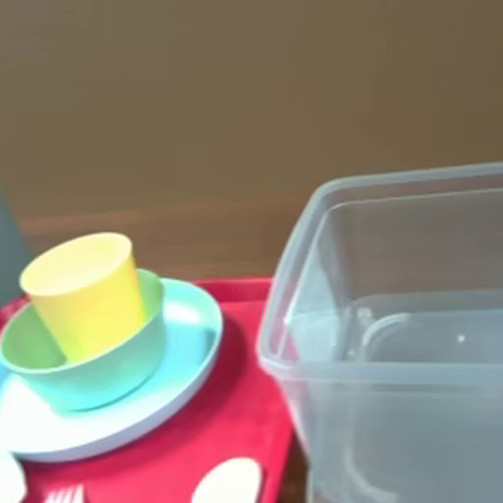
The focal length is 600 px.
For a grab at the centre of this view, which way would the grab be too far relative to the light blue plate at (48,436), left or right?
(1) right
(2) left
(1) right
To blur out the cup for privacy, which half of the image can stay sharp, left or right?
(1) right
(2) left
(1) right
